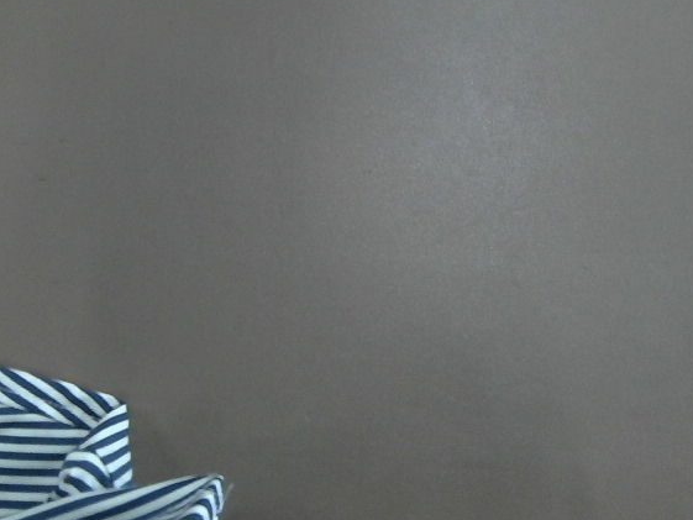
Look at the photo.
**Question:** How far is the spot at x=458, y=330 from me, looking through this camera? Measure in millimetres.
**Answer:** 247 millimeters

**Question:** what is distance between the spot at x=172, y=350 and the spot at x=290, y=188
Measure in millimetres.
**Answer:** 89 millimeters

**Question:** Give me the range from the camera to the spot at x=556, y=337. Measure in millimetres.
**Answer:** 246 millimeters

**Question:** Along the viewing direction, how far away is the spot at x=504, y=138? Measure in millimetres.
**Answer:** 273 millimeters

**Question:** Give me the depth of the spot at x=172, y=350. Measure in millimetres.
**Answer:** 245 millimeters

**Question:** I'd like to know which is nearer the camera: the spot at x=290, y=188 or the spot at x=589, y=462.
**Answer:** The spot at x=589, y=462

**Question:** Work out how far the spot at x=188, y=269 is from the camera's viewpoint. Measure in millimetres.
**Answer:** 255 millimeters

